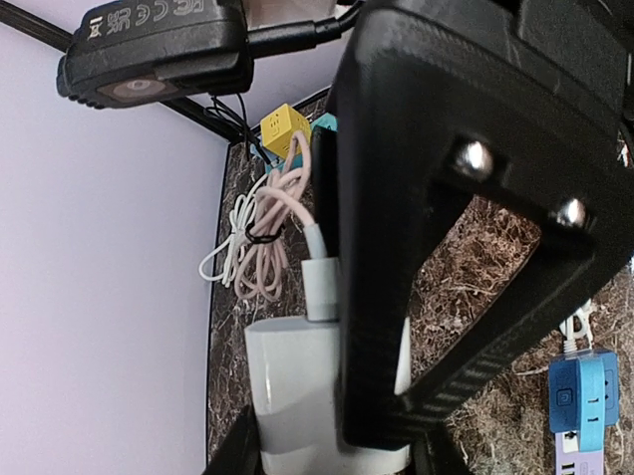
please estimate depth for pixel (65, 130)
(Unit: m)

0.487 m

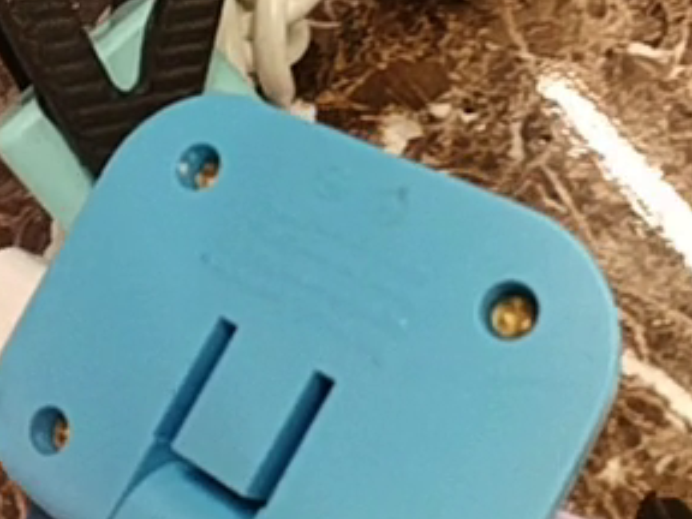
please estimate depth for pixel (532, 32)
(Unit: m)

0.210 m

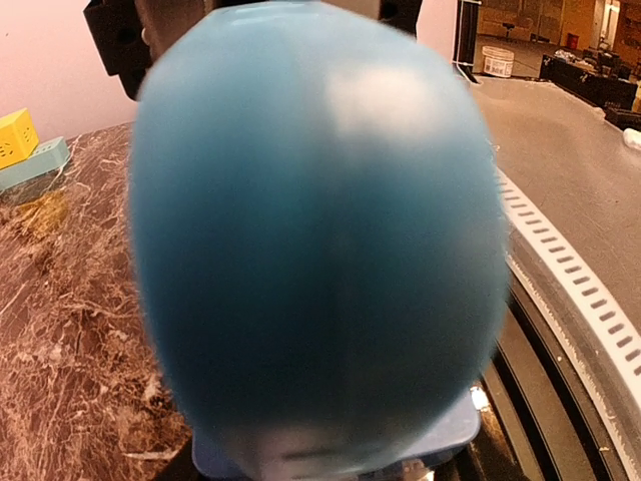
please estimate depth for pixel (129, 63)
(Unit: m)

0.088 m

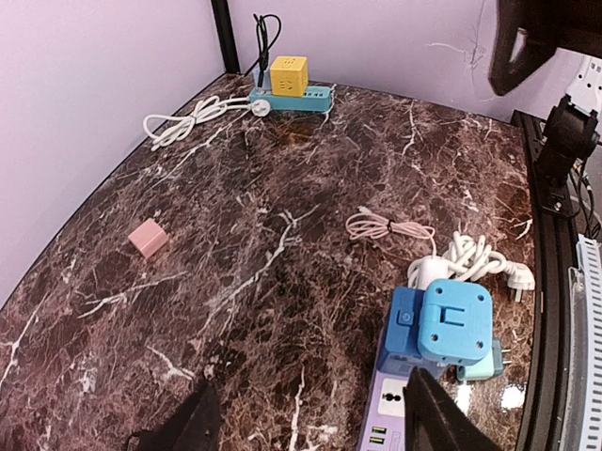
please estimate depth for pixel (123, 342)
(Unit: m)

0.331 m

